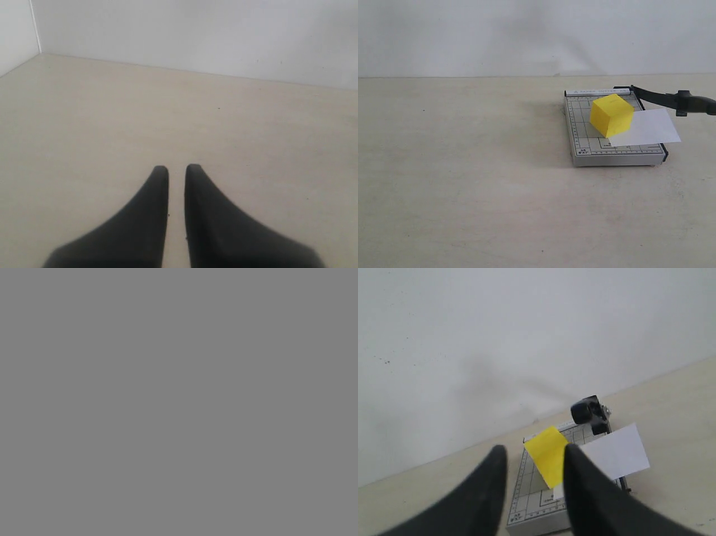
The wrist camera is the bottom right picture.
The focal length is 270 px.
[request] By how much should the gripper move forward to bring its tips level with the cube @ (548,454) (m)? Leave out the unit.
[reply] 0.256
[request] With a tolerance of 0.03 m, is the gripper pointed at the handle @ (587,411)? Write 1 for yes and 0 for no.
[reply] 0
[request] How far must I translate sideways so my jaws align with the cube @ (548,454) (m)? Leave out the unit. Count right as positive.
[reply] +0.022
[request] Along the tool's pointing axis, how far past the tip is the handle @ (587,411) (m)? Leave out the unit.
[reply] 0.135
